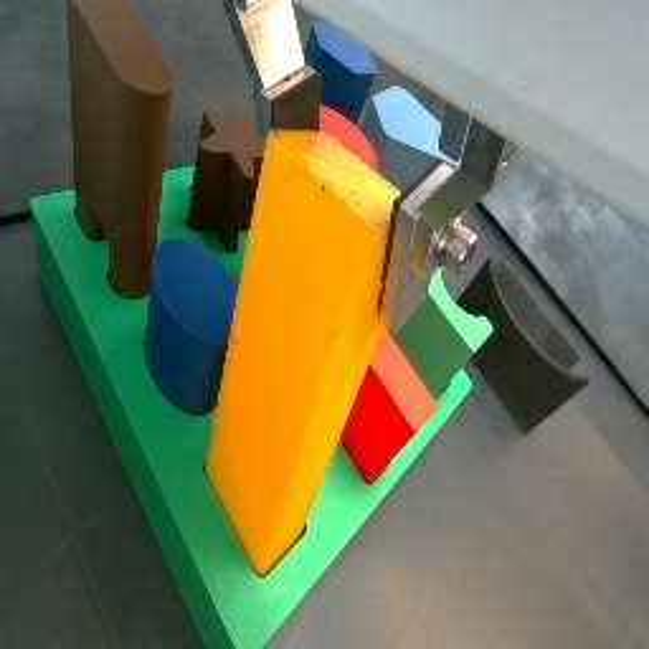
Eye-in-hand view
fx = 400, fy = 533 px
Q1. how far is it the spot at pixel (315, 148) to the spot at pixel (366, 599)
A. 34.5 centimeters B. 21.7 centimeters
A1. B

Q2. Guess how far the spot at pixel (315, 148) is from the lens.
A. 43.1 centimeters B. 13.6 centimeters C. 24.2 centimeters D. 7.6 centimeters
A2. B

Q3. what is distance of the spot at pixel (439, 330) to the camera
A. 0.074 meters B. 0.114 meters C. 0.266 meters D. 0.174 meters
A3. C

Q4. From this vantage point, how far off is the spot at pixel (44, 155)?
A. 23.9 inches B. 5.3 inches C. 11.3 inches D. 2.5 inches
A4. C

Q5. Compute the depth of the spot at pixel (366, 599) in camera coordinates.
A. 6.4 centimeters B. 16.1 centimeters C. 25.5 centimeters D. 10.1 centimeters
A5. C

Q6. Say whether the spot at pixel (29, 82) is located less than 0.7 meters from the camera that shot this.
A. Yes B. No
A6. A

